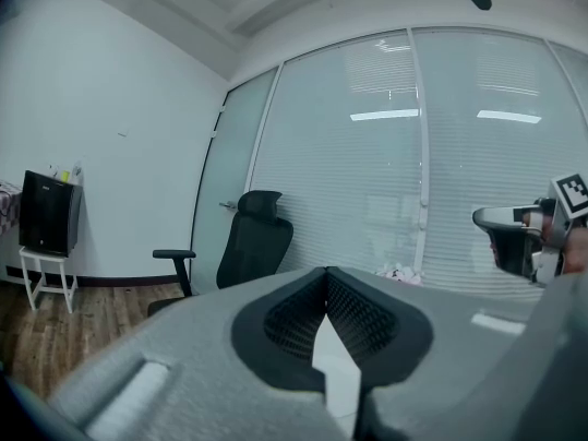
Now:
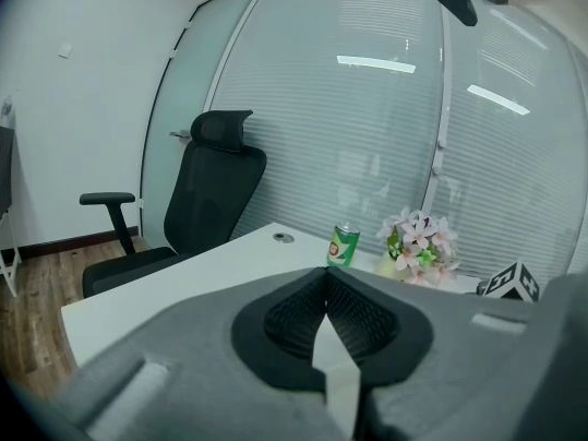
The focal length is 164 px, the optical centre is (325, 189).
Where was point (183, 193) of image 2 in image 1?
[233, 251]
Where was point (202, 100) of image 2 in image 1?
[244, 174]
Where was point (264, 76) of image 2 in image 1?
[288, 161]
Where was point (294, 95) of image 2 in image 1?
[310, 176]
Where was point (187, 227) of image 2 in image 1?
[235, 276]
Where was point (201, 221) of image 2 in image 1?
[247, 272]
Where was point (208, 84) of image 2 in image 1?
[247, 165]
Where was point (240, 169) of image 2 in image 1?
[275, 236]
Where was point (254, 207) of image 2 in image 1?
[287, 262]
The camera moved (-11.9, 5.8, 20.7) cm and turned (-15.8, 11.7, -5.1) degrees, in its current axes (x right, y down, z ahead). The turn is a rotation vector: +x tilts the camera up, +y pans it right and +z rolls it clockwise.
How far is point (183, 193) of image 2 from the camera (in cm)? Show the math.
In image 1: (233, 251)
Lens distortion: too large to triangulate
Depth by eye: about 59.1 cm
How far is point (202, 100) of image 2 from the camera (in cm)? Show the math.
In image 1: (244, 174)
Lens distortion: too large to triangulate
Depth by eye: about 74.7 cm
